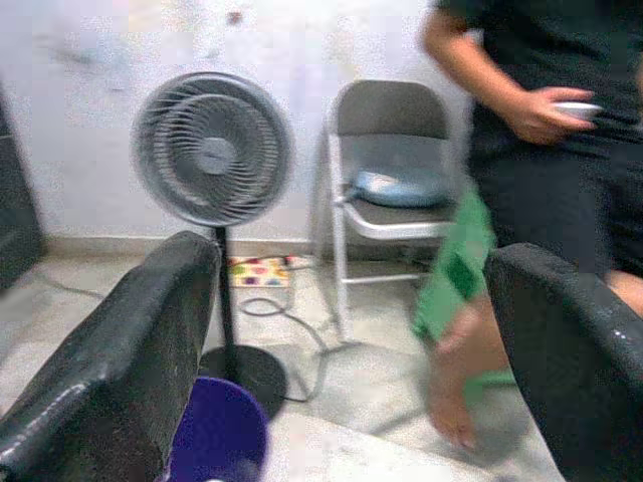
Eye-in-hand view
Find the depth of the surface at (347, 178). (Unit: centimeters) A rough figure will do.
The surface at (347, 178) sits about 128 centimeters away.
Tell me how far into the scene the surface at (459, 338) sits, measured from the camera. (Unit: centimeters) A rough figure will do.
It's about 84 centimeters away.
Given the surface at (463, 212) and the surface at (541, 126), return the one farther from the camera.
My answer is the surface at (463, 212).
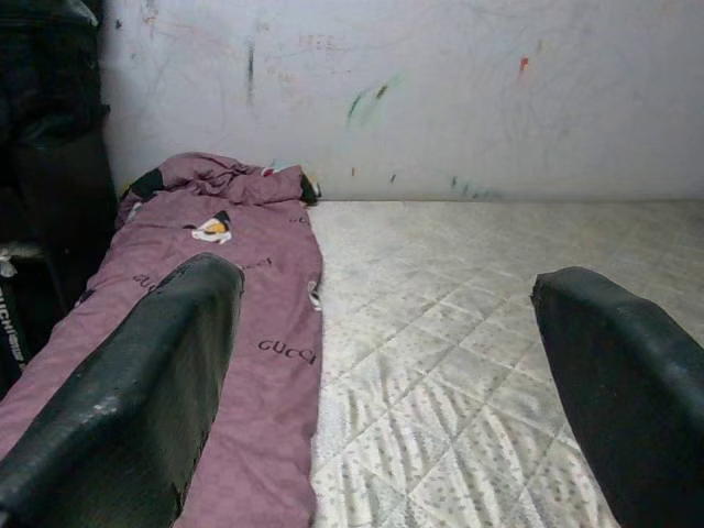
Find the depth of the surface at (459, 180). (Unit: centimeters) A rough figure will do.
The surface at (459, 180) sits about 132 centimeters away.
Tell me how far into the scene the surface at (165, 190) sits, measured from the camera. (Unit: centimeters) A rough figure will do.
It's about 114 centimeters away.
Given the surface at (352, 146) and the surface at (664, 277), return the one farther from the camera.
My answer is the surface at (352, 146).
